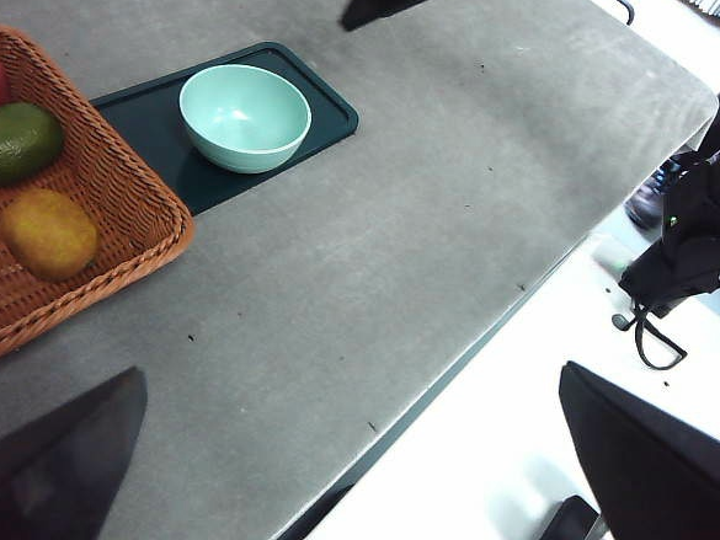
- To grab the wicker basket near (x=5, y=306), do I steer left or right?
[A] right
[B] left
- B
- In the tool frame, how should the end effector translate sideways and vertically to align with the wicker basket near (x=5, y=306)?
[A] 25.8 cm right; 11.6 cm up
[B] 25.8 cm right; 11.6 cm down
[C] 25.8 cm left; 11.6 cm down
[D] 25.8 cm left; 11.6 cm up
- C
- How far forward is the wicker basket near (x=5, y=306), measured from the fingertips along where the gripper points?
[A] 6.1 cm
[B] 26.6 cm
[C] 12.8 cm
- B
